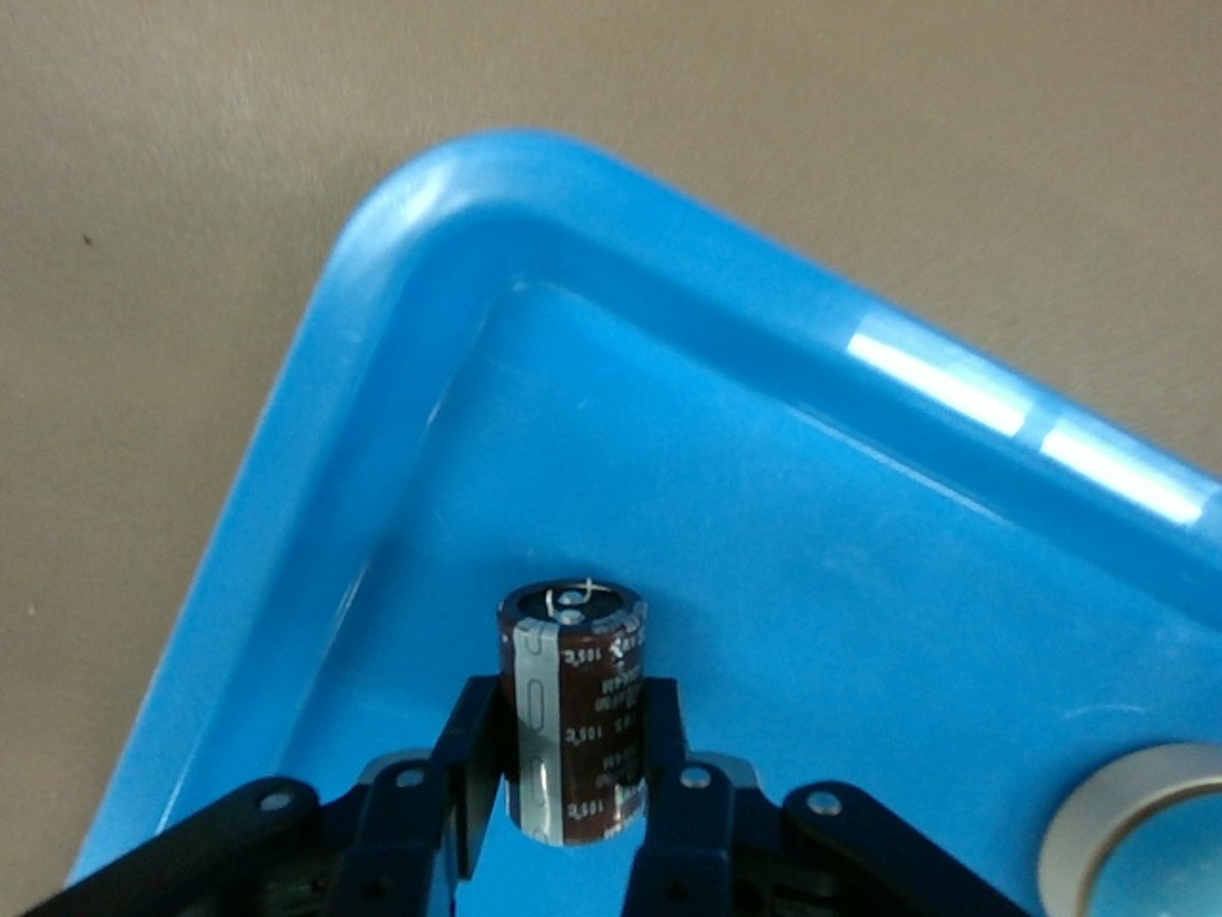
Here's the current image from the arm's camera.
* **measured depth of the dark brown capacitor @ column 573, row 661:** 14 centimetres.
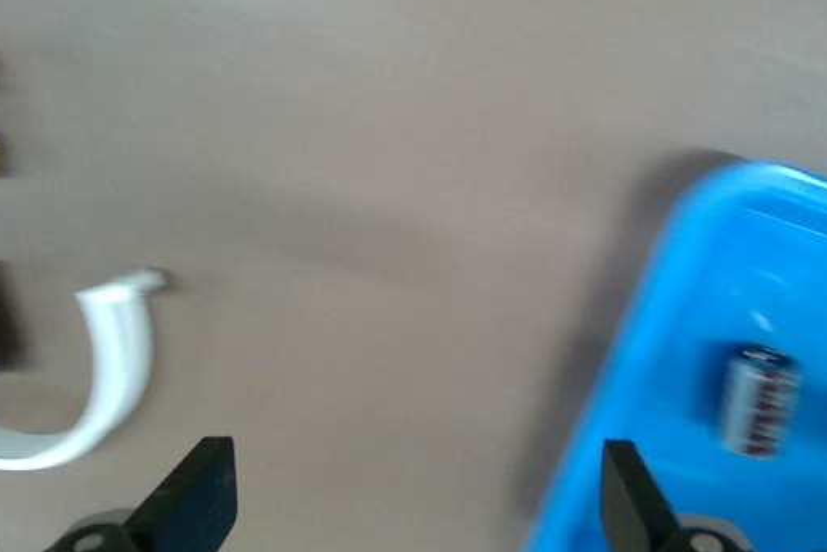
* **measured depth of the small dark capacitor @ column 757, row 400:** 28 centimetres.
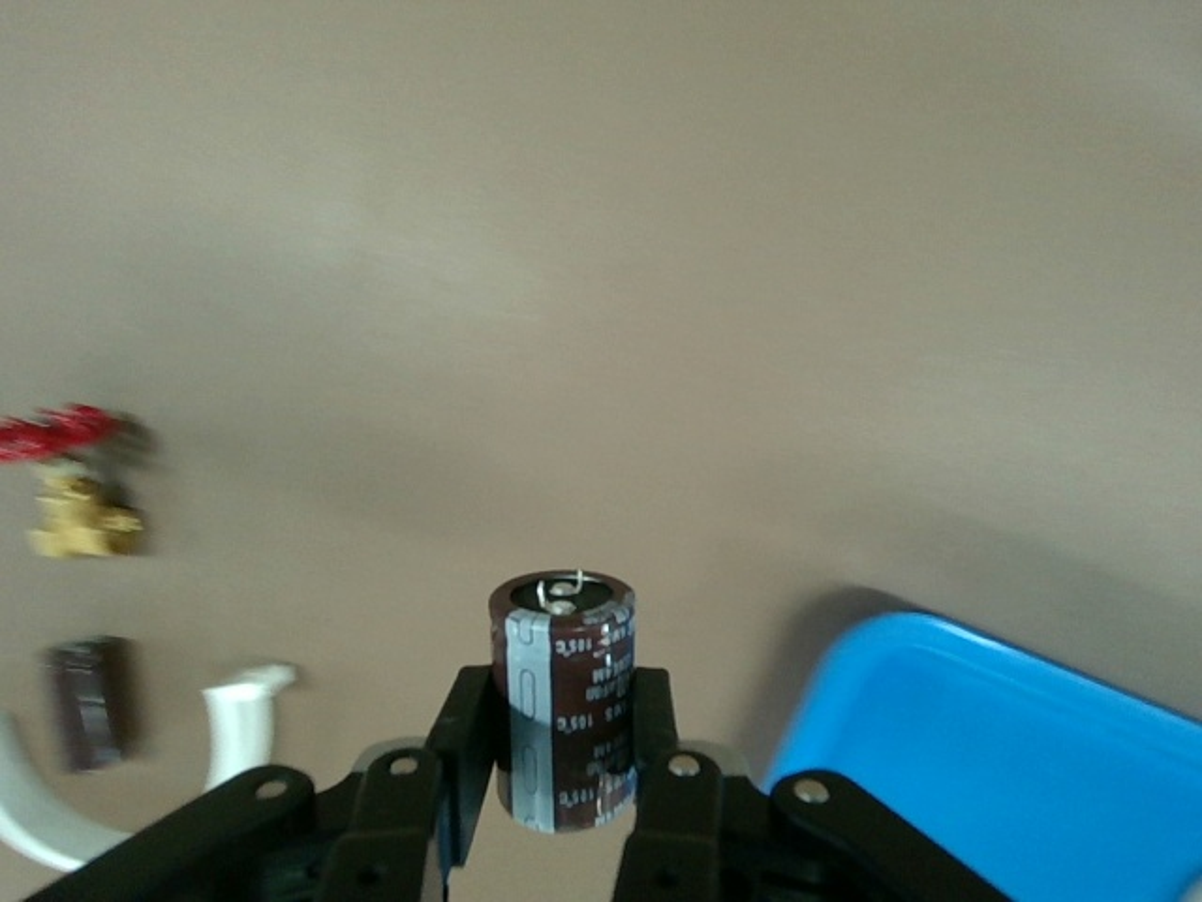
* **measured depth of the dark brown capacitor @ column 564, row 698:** 14 centimetres.
